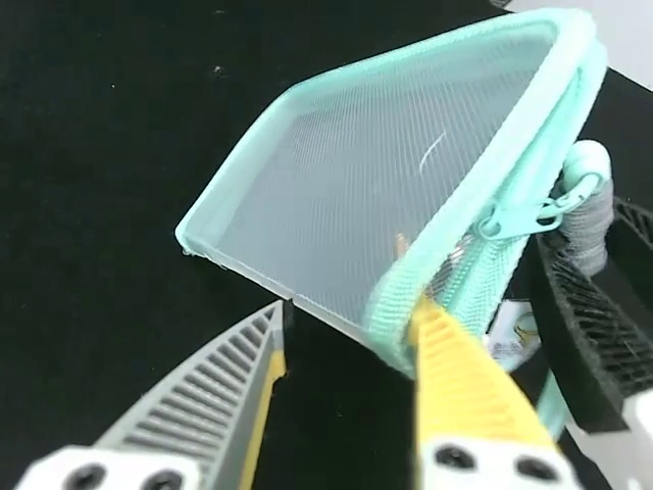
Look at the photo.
Q: How far from the camera would you say the spot at 15,111 is?
A: about 10.7 inches
Q: How far from the camera would you say the spot at 266,352 is?
A: about 4.5 inches
Q: How far from the camera would you say the spot at 143,152 is?
A: about 11.4 inches
Q: How far from the camera would you say the spot at 31,246 is?
A: about 10.4 inches
Q: How far from the camera would you say the spot at 63,68 is?
A: about 11.2 inches
Q: How far from the camera would you say the spot at 576,285 is?
A: about 5.8 inches
Q: Tell me the distance from the viewpoint to the spot at 191,19.
A: about 12.9 inches
Q: How far would I have to move to get from the spot at 191,19 to the spot at 143,152 in a straight line?
A: about 4.3 inches
